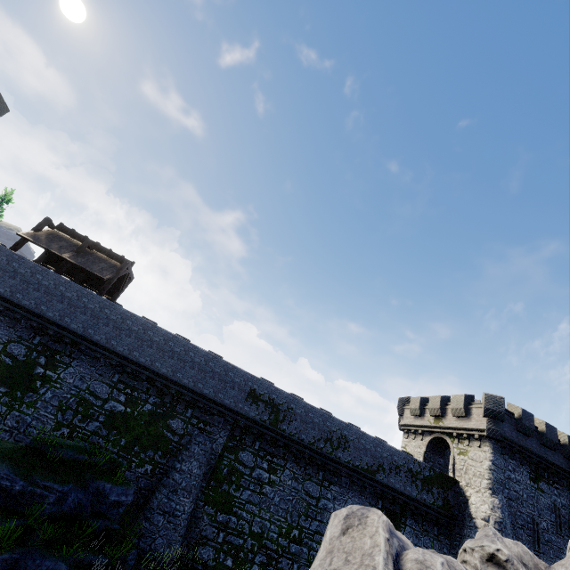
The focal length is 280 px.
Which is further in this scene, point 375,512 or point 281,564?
point 281,564

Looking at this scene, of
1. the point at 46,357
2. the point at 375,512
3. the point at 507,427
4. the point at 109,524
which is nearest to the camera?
the point at 375,512

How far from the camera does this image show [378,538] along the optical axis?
2035 millimetres

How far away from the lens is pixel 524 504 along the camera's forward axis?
68.1 feet

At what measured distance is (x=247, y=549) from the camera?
16656 mm

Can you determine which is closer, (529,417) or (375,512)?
(375,512)

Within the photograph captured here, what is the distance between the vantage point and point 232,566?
53.0ft

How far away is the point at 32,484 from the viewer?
10562 millimetres

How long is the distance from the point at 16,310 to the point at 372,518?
866 inches

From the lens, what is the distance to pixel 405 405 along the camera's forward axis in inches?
1233

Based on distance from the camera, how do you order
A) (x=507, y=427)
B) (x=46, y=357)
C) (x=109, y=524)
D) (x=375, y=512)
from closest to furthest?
(x=375, y=512) < (x=109, y=524) < (x=46, y=357) < (x=507, y=427)

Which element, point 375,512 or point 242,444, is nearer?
point 375,512

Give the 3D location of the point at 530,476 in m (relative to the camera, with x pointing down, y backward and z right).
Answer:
(14.74, -21.89, 18.85)

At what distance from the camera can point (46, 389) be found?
1625cm

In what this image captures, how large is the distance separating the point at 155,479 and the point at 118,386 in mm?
5778

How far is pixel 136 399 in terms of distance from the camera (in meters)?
17.6

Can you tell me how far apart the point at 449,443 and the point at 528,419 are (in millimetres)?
6341

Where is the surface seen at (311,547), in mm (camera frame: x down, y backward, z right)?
(16407, -17828, 1644)

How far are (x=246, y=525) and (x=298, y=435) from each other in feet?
19.0

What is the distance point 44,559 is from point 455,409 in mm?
27847

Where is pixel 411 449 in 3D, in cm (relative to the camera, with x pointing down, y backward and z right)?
(1626, -2820, 1256)

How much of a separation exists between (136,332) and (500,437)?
91.3 feet

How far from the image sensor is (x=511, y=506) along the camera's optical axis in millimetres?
20359
